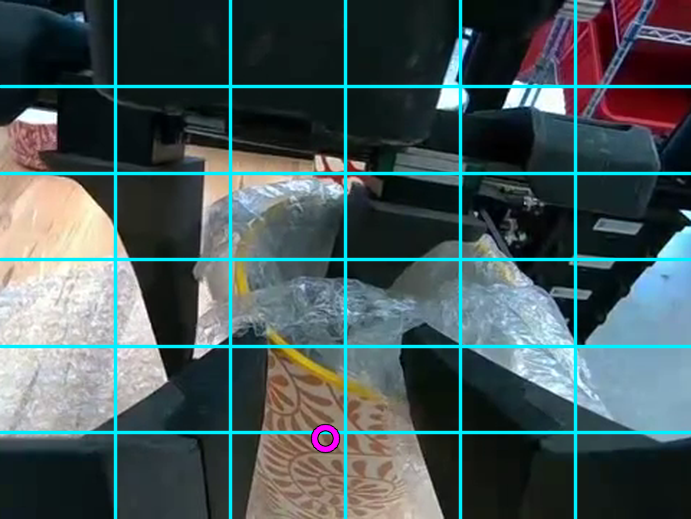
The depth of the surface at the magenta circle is 11.5 cm.
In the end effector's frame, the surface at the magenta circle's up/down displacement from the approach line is 2.4 cm down.
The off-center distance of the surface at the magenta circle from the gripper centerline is 0.2 cm left.
